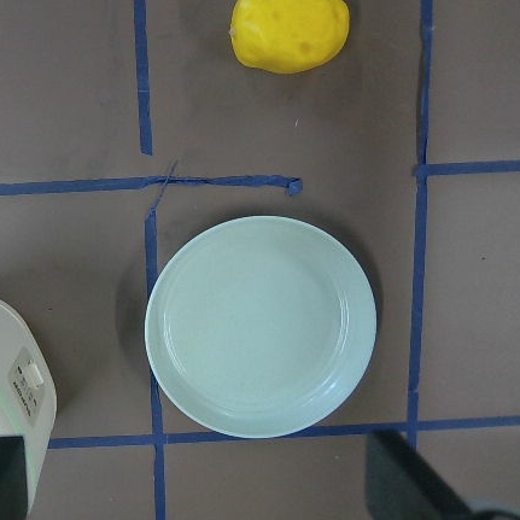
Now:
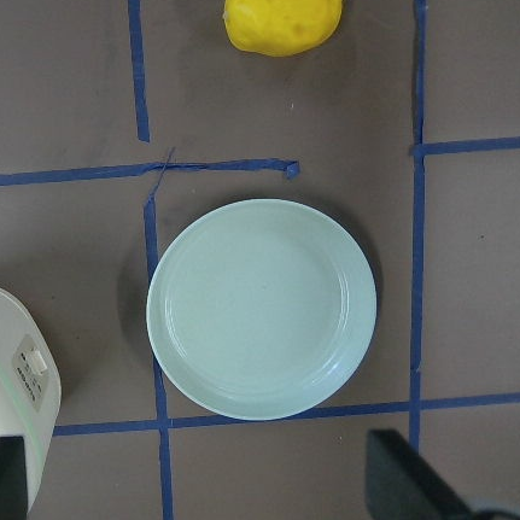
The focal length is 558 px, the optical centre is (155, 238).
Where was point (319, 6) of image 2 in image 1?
[326, 25]
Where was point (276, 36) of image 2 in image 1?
[283, 54]
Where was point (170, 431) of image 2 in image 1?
[165, 446]
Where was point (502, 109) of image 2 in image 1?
[506, 131]
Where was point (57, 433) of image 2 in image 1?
[52, 446]
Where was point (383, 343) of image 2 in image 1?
[381, 363]
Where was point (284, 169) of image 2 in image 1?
[286, 186]
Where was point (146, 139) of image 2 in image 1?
[149, 152]
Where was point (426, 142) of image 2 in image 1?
[429, 163]
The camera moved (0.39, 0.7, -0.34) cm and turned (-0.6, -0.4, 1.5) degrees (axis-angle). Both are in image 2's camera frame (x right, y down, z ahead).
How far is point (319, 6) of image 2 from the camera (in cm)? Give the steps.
Same point in image 1: (326, 25)
Lens distortion: small
With the camera's turn undone = (326, 25) rotated by (0.6, 0.4, -1.5) degrees = (325, 13)
Disparity in y = 13 - 6 = 7 px, too small to triangulate
Depth by eye: about 41.6 cm
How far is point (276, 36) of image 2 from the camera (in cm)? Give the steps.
Same point in image 1: (283, 54)
Lens distortion: small
With the camera's turn undone = (283, 54) rotated by (0.6, 0.4, -1.5) degrees = (283, 44)
Disparity in y = 44 - 36 = 8 px, too small to triangulate
Depth by eye: about 42.2 cm
